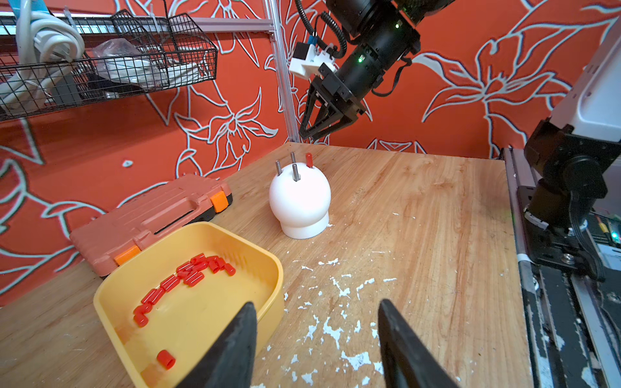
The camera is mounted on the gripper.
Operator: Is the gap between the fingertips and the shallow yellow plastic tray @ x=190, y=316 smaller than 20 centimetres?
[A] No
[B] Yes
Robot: [A]
